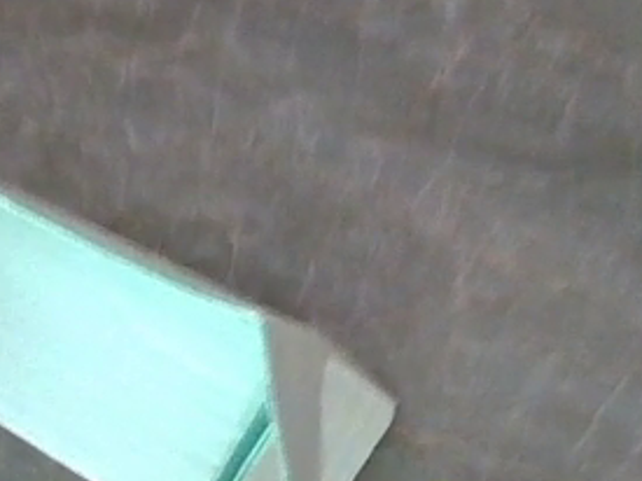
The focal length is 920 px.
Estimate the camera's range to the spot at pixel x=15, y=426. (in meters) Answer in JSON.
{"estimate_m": 0.169}
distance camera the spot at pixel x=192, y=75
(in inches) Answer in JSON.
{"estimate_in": 11.8}
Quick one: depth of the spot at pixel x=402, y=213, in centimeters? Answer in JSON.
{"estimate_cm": 27.3}
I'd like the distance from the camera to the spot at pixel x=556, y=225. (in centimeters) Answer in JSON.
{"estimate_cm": 26.4}
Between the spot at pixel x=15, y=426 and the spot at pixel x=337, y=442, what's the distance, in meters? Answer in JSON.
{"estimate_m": 0.096}
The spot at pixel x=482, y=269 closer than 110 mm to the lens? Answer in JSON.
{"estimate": false}
